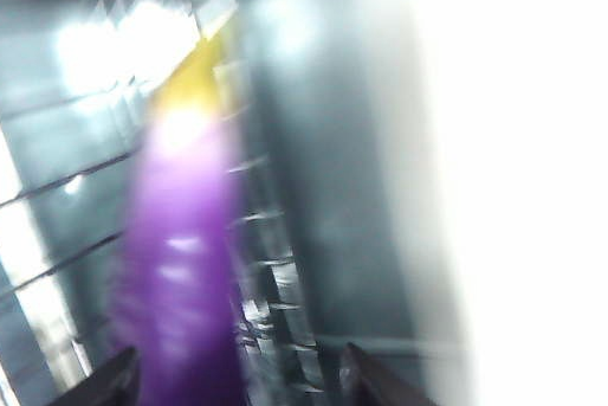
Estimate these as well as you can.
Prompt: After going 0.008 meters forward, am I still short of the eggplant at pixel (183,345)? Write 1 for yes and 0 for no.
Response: 1

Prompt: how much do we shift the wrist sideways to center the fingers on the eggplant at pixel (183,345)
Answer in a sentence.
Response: The lateral move that lines the hand up with the eggplant at pixel (183,345) is 1.6 centimeters left.

